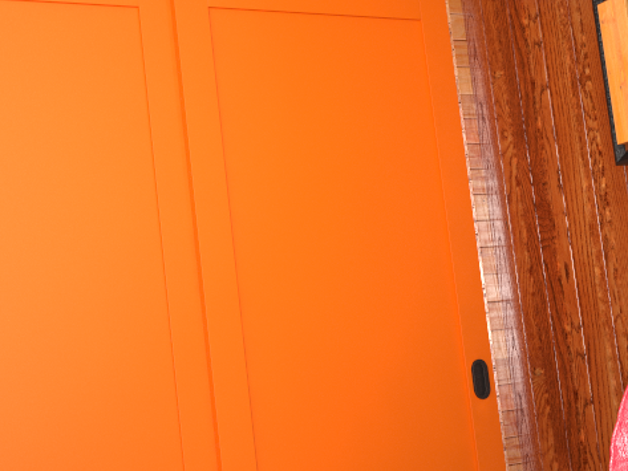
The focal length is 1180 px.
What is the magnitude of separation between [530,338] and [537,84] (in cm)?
70

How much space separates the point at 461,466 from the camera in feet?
10.7

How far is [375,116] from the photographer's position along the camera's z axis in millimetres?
3297

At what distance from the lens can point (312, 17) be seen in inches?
128

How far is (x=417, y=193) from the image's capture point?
10.9ft

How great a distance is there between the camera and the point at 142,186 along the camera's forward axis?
9.71ft

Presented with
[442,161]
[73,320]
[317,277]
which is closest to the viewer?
[73,320]

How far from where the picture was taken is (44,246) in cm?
282

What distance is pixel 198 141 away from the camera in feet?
9.87

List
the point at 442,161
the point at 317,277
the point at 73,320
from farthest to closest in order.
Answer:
the point at 442,161
the point at 317,277
the point at 73,320

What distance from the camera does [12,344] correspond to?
2742mm

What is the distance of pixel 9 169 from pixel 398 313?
1.11m

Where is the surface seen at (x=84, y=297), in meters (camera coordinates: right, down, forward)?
(-0.55, 0.15, 2.84)

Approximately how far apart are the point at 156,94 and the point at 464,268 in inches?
39.6

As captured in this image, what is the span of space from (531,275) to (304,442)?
0.79 metres

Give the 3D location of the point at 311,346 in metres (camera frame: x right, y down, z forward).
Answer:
(-0.01, 0.29, 3.08)

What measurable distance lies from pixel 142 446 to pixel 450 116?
1.31 metres

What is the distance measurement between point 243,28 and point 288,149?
13.5 inches

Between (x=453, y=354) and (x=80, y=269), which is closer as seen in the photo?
(x=80, y=269)

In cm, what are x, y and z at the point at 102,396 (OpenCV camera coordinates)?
(-51, 39, 282)

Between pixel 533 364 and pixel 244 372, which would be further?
pixel 533 364

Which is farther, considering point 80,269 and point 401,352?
point 401,352

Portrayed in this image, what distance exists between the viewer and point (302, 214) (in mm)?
3134
